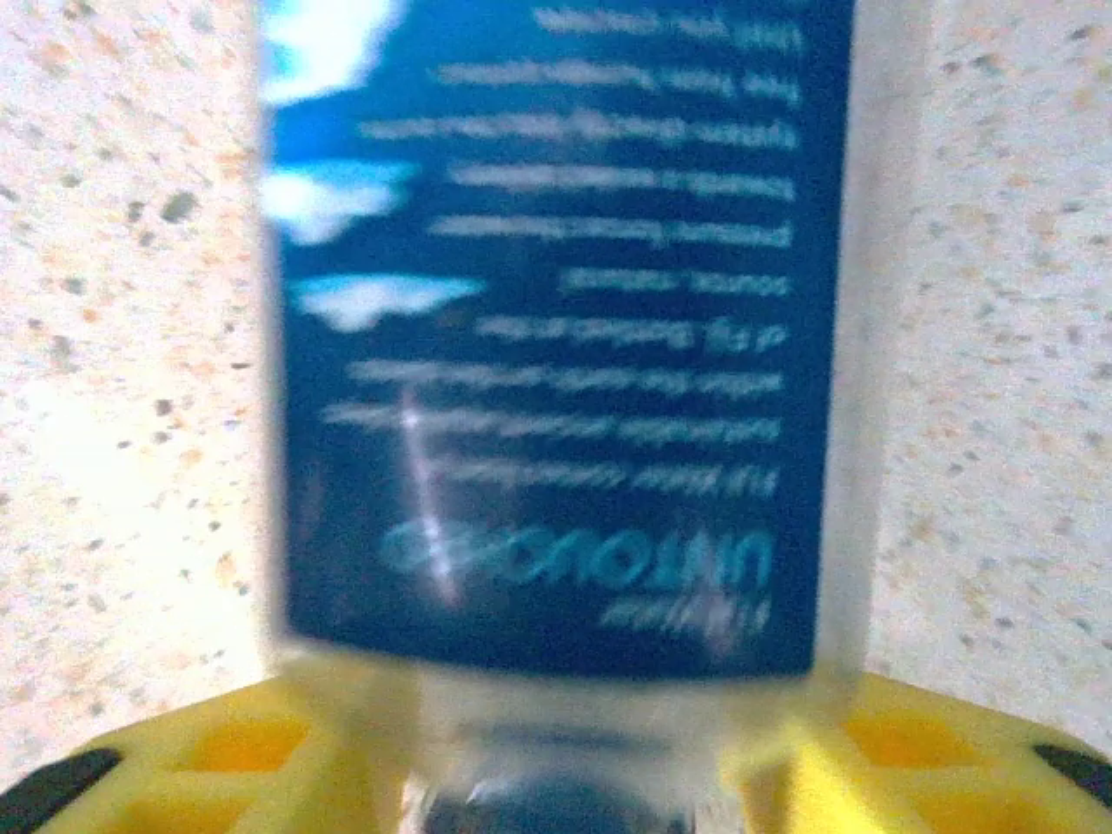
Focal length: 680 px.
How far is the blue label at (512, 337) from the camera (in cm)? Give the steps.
Real size ≈ 4.3 cm
Endpoints: (284, 335), (831, 340)
Size in pixels = √((831 − 284)² + (340 − 335)²) = 547 px
Distance = focal length × real size / size in pixels = 680 × 4.3 / 547 = 5.3 cm
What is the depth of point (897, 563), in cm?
10.4
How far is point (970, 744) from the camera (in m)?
0.064
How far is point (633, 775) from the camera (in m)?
0.061
